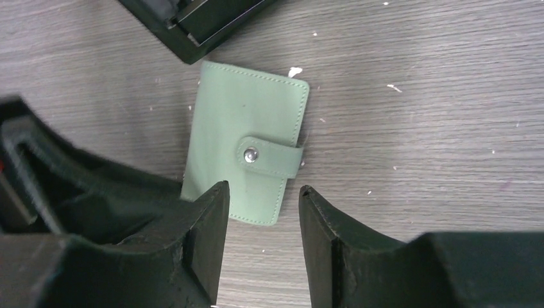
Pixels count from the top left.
From the lens, the card holder seen at (244, 115) is about 19 cm away.
Comparing how far the tabletop seen at (416, 128) and the point at (162, 137) are from the camera, the nearer is the tabletop seen at (416, 128).
Depth-wise, of the point at (483, 74) and the point at (35, 200), the nearer is the point at (35, 200).
The depth at the point at (294, 160) is 19 cm.
